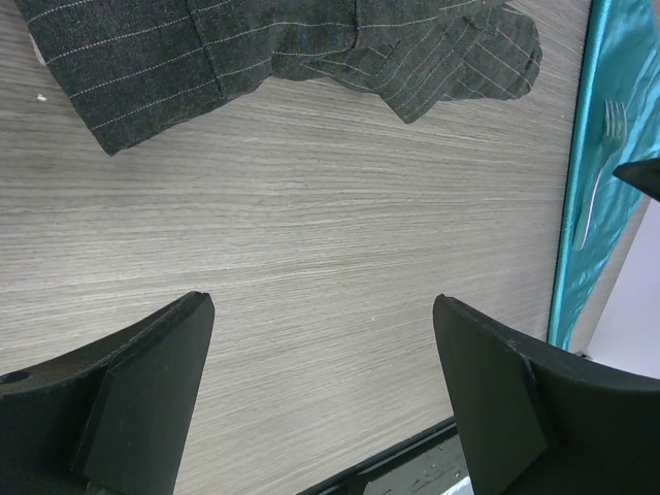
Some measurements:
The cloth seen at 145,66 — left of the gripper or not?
yes
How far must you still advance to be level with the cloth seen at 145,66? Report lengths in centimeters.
Along the gripper's pointing direction, the cloth seen at 145,66 lies ahead of the fingertips by 5.8 centimeters.
